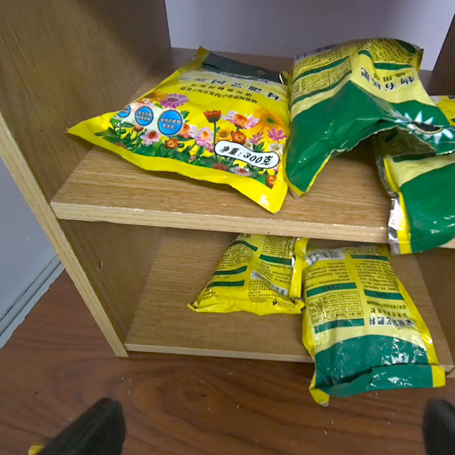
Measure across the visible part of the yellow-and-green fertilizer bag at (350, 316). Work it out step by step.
Physical span ≈ 11.0 cm
Endpoints: (302, 324), (415, 306)
Span in pixels = √((415 − 302)² + (324 − 306)²) = 114 px
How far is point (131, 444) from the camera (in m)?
0.241
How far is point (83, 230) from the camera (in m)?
0.203
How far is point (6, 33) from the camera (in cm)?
13.7
